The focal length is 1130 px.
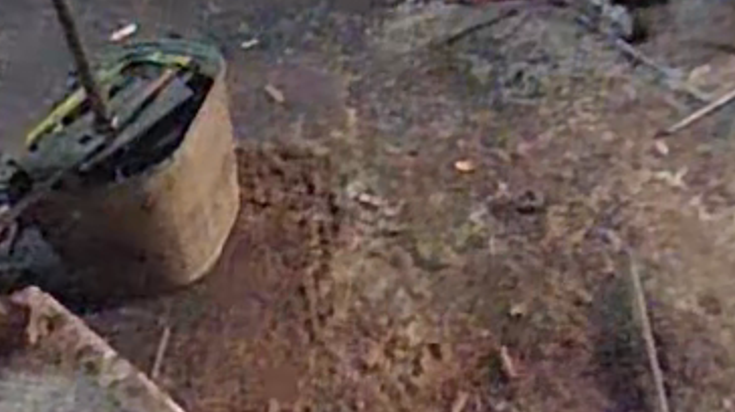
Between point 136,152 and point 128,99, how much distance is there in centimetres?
6.7

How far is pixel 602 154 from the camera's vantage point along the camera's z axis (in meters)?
1.573

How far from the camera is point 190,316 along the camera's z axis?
139.6 cm

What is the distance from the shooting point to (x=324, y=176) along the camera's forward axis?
158.4cm

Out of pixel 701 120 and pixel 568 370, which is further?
pixel 701 120

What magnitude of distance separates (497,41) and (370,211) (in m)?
0.452

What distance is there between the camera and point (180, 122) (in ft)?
4.546

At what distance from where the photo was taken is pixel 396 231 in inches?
58.92

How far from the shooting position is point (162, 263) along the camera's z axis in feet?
4.632

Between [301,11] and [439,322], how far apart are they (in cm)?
75.6

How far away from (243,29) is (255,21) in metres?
0.031

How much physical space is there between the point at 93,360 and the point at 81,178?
0.875 ft

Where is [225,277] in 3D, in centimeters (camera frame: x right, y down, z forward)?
(-18.1, 9.1, 143.9)

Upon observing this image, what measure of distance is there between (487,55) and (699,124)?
357mm

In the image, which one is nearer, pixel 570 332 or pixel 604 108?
pixel 570 332

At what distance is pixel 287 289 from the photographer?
4.676ft

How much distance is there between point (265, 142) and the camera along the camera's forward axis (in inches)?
65.06

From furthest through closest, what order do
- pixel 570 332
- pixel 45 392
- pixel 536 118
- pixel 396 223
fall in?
pixel 536 118, pixel 396 223, pixel 570 332, pixel 45 392

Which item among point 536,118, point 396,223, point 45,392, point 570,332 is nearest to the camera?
point 45,392

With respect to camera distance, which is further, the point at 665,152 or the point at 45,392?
the point at 665,152

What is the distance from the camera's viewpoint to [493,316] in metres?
1.370

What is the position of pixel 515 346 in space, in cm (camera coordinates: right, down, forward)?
(17.4, 16.4, 132.4)

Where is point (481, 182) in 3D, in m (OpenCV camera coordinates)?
(0.156, -0.032, 1.549)
